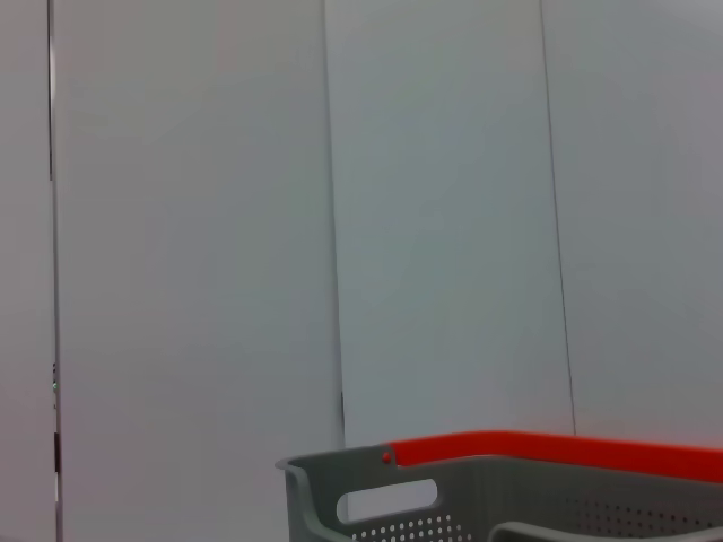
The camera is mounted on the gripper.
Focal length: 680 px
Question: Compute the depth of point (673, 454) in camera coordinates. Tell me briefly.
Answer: About 534 millimeters from the camera.

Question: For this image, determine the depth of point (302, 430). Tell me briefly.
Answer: Maybe 926 millimeters.

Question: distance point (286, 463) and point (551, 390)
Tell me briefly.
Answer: Best guess: 266 millimeters.

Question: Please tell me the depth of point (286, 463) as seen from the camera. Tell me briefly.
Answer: 557 millimeters or so.

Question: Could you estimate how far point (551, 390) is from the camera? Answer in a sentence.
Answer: The camera is 658 millimeters from point (551, 390).

